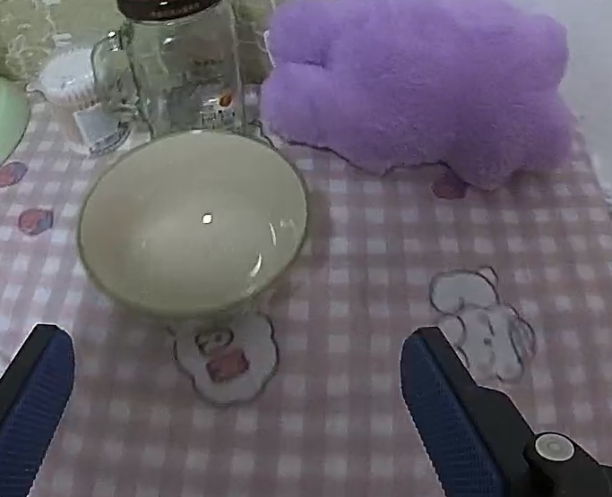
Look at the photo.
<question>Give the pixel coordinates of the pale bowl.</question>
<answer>(x=192, y=228)</answer>
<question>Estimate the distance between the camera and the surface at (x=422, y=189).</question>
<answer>Somewhere near 15.3 inches.</answer>
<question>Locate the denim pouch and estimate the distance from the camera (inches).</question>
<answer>I can't tell, because I don't see any denim pouch.</answer>
